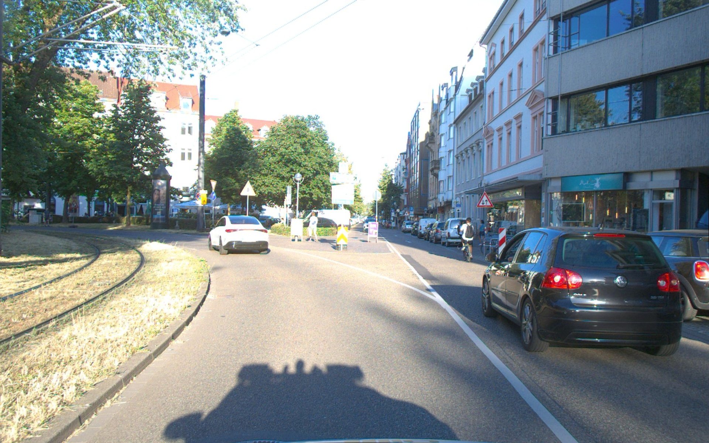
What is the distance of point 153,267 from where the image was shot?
1752 centimetres

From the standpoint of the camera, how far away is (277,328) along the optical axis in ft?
27.6

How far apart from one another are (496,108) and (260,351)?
40218mm

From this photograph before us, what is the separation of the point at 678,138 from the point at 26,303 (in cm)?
2348

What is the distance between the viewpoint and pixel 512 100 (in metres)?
39.7

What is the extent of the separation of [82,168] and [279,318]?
5511 cm

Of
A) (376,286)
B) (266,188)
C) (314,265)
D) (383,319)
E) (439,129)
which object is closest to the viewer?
(383,319)

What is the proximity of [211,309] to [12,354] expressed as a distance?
12.9ft

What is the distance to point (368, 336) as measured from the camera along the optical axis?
311 inches

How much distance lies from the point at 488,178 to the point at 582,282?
41.5 m

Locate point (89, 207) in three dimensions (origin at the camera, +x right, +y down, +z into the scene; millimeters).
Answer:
(-33938, -1219, 74670)

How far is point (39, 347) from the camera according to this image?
678cm

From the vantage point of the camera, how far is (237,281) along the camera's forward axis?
1435cm

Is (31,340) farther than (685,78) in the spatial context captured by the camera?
No

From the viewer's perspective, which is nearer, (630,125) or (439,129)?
(630,125)

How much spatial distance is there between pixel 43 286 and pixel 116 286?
1.42 meters

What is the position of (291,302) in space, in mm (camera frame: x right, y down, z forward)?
(-1252, 1487, 10935)

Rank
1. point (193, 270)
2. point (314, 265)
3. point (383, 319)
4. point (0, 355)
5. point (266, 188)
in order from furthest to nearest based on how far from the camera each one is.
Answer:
point (266, 188) > point (314, 265) > point (193, 270) > point (383, 319) > point (0, 355)

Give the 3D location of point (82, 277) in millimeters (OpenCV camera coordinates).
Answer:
(-6593, 1335, 14138)

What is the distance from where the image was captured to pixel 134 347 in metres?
6.67

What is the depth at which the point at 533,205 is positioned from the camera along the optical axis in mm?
35793

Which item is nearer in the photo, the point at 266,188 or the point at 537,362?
the point at 537,362

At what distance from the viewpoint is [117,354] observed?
20.7 ft
